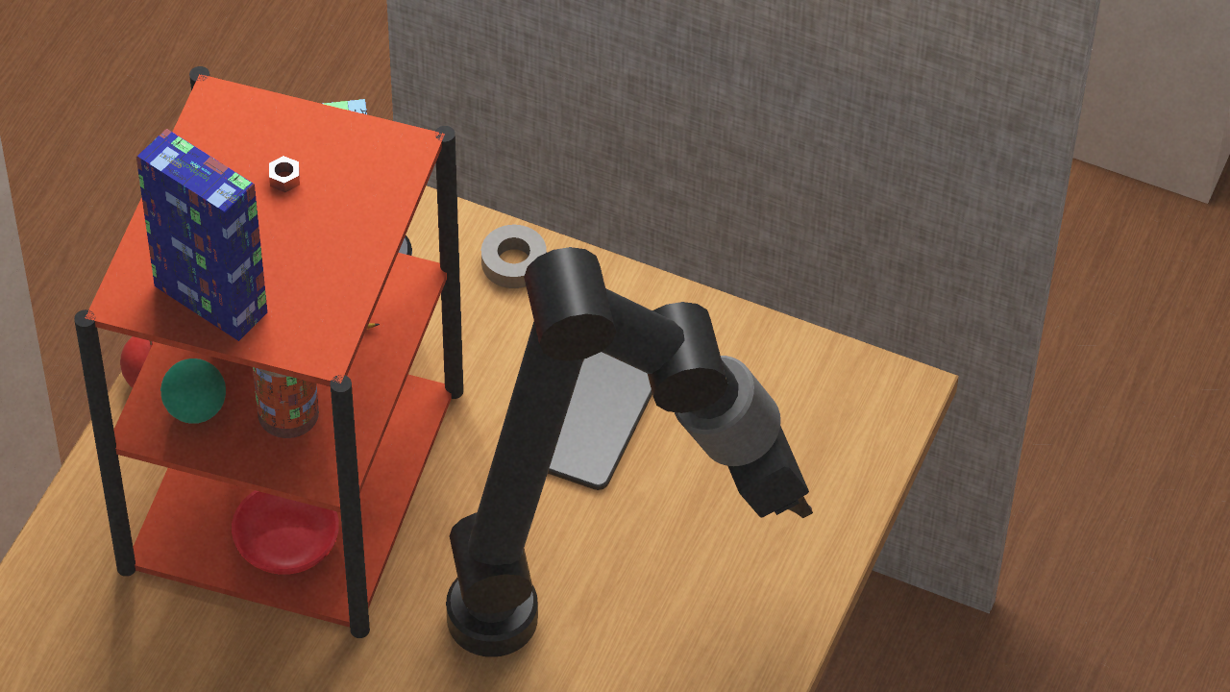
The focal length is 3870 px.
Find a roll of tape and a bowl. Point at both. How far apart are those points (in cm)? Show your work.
Roll of tape: pixel (506, 242), depth: about 377.9 cm
Bowl: pixel (282, 532), depth: about 357.9 cm
Gap across the image: about 34.0 cm
Depth gap = 377.9 - 357.9 = 20.0 cm
Total distance = sqrt(gap across the image^2 + depth gap^2) = sqrt(34.0^2 + 20.0^2) = 39.4 cm
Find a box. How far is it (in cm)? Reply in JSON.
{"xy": [203, 234], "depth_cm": 314.5}
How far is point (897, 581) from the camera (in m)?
4.561
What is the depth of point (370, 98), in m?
4.979
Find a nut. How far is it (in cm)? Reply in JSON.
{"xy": [283, 167], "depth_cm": 334.0}
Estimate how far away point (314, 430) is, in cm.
341.9
